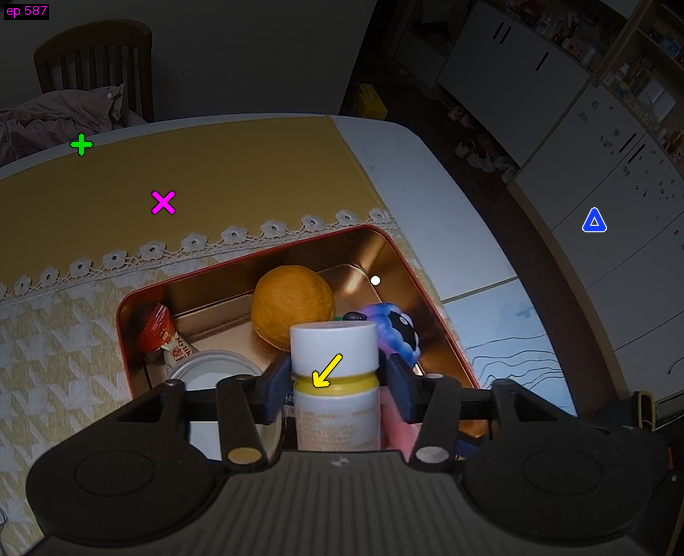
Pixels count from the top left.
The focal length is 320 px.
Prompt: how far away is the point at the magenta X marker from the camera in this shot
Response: Approximately 25.2 centimetres.

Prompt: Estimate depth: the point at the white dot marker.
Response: Around 24.9 centimetres.

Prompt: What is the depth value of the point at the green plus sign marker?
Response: It's 25.7 centimetres away.

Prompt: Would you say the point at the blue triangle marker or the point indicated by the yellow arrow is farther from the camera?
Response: The farther one is the point at the blue triangle marker.

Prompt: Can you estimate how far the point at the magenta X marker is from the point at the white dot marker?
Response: Straight line: 20.0 centimetres.

